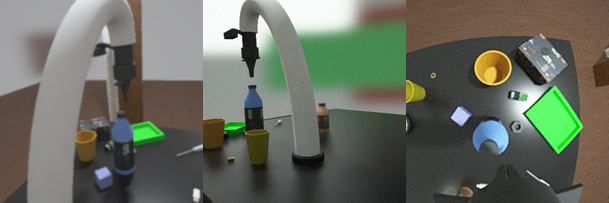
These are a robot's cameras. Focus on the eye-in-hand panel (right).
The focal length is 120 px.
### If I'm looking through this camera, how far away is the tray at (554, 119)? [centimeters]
39.2 cm

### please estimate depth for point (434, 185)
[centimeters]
34.3 cm

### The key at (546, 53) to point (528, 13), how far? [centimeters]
131.8 cm

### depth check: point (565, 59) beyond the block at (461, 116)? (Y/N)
Y

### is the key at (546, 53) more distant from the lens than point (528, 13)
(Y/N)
N

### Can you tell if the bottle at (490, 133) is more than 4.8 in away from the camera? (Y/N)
Y

